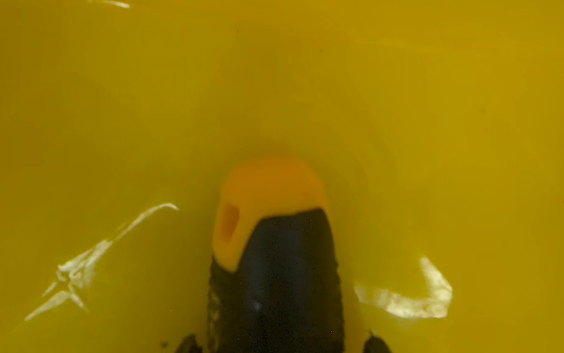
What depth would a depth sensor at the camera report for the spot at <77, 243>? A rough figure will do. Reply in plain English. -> 96 mm, roughly.
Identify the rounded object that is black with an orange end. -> It looks like the butt end of a tool's handle.
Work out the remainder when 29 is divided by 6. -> 5
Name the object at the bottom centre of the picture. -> a tool handle
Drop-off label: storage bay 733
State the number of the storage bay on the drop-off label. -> bay 733
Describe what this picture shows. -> A close-up shows a black and orange handle end against a shiny yellow surface, with the dark tips of what seems to be a gripper at the bottom edge.
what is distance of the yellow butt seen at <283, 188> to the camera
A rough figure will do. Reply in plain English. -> Somewhere near 81 mm.
